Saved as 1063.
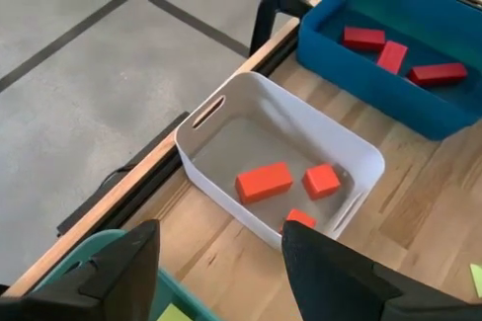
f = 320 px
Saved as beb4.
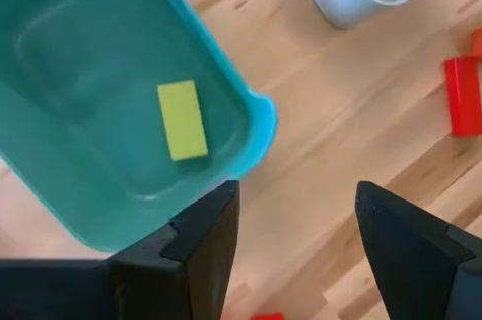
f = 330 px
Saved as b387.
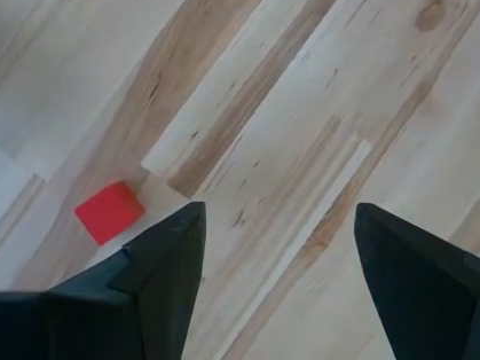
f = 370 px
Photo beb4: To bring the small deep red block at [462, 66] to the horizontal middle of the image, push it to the left.
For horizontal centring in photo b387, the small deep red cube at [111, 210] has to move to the right.
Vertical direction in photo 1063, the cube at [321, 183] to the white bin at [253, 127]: up.
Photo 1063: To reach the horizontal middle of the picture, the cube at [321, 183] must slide left.
